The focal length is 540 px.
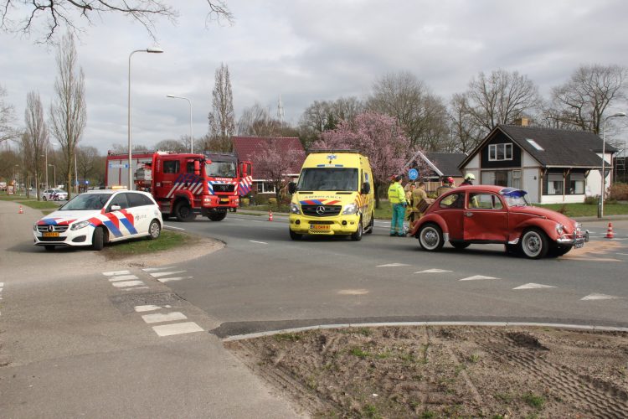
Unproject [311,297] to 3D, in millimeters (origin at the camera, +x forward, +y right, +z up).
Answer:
(7922, -31, -1290)

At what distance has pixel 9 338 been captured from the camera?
5.96 meters

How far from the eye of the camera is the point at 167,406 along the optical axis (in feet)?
13.1

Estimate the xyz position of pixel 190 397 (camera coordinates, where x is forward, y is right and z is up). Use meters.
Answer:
(4.15, -0.95, -1.45)

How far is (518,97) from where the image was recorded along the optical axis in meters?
64.0

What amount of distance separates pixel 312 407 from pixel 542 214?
9.27m

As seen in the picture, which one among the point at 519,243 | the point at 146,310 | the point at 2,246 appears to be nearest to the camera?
the point at 146,310

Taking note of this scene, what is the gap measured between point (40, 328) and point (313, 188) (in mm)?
10551

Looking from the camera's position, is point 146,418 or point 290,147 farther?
point 290,147

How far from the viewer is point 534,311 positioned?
6.90m

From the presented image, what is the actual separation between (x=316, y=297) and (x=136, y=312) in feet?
8.17

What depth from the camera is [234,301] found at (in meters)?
7.72

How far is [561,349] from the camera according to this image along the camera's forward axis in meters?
5.16

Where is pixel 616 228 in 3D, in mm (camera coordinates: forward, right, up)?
(22828, 12863, -801)

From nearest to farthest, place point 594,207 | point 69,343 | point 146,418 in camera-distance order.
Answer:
1. point 146,418
2. point 69,343
3. point 594,207

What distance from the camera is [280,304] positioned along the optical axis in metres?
7.45

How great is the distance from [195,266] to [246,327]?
5.33 metres

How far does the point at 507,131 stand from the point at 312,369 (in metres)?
47.4

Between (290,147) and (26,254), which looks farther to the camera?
(290,147)

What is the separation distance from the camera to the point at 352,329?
5988 millimetres

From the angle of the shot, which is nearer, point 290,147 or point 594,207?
point 594,207

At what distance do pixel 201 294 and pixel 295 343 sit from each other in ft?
10.4

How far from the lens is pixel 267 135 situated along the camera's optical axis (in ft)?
184
